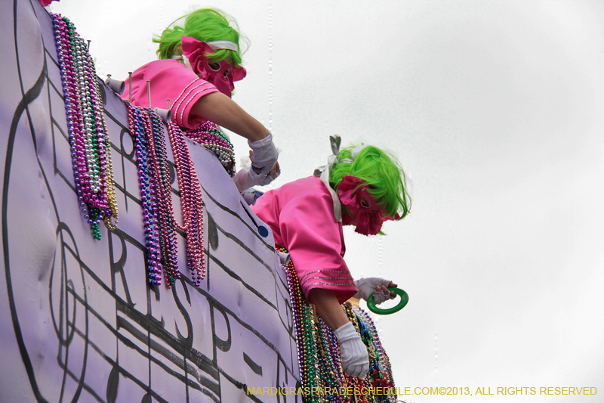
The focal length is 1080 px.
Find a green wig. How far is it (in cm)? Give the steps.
Location: (202, 33)
Edges: (153, 38), (244, 37)
Size in the image = sqrt((244 - 153)^2 + (38 - 37)^2) = 91 px
Real size: about 23.3 cm
Distance from the camera = focal length * real size / size in the image = 1080 * 23.3 / 91 = 276.5 cm
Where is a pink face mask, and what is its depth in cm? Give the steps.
Location: (209, 69)
Edges: (182, 43), (234, 85)
Size in the image = sqrt((234 - 182)^2 + (85 - 43)^2) = 67 px
Real size: about 17.0 cm
Distance from the camera = focal length * real size / size in the image = 1080 * 17.0 / 67 = 274.0 cm
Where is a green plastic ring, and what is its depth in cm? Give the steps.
Location: (389, 309)
Edges: (367, 307), (408, 297)
Size in the image = sqrt((408 - 367)^2 + (307 - 297)^2) = 42 px
Real size: about 12.3 cm
Distance from the camera = focal length * real size / size in the image = 1080 * 12.3 / 42 = 316.3 cm
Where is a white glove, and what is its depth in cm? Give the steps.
Location: (352, 351)
Edges: (344, 324), (361, 377)
Size in the image = sqrt((361 - 344)^2 + (377 - 324)^2) = 56 px
Real size: about 14.0 cm
Distance from the camera = focal length * real size / size in the image = 1080 * 14.0 / 56 = 270.0 cm
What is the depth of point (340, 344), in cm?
272.9
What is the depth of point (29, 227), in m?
1.783
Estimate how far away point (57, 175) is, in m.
1.871
